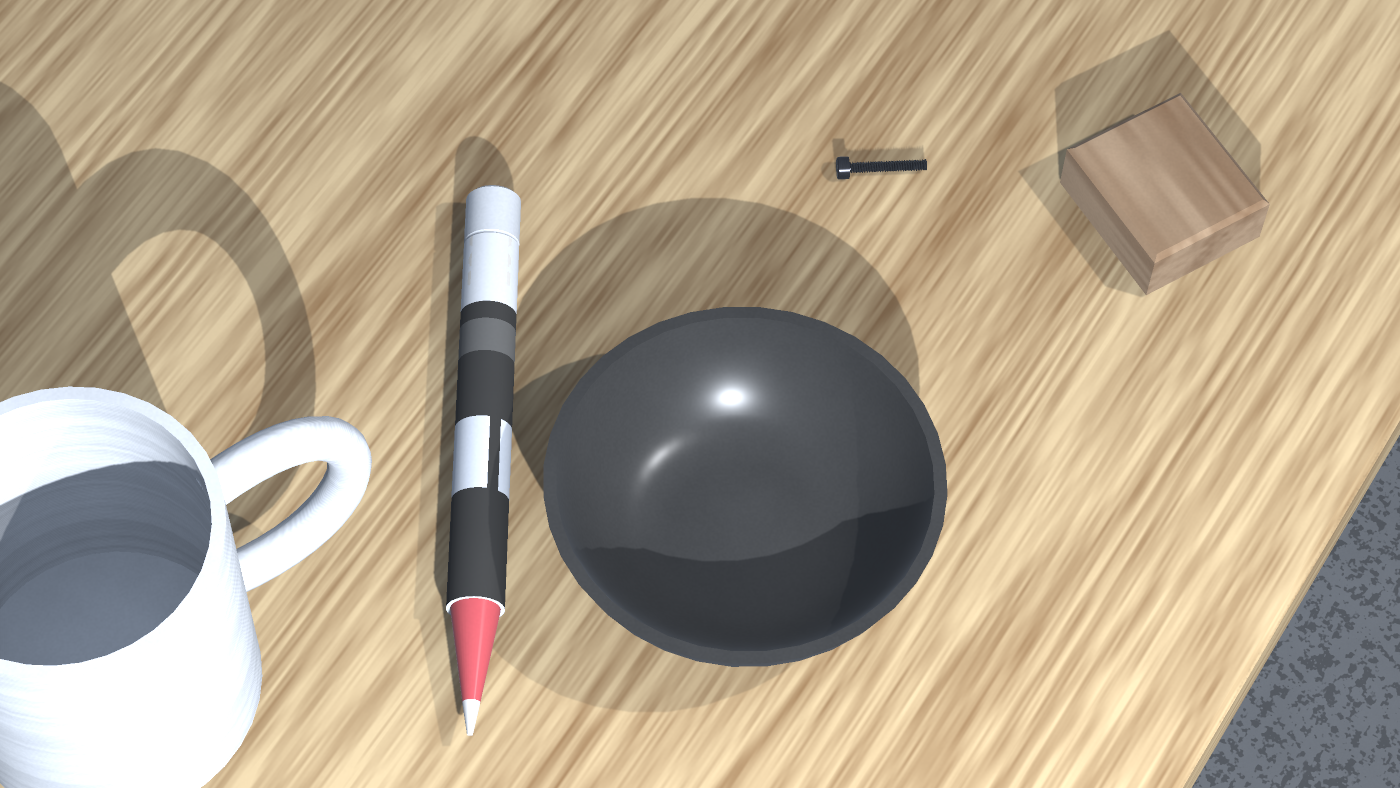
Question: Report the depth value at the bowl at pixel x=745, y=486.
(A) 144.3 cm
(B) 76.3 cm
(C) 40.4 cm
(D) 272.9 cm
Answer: B

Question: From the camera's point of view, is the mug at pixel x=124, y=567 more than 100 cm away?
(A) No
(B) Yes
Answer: A

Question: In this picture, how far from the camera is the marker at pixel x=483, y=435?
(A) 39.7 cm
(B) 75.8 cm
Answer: B

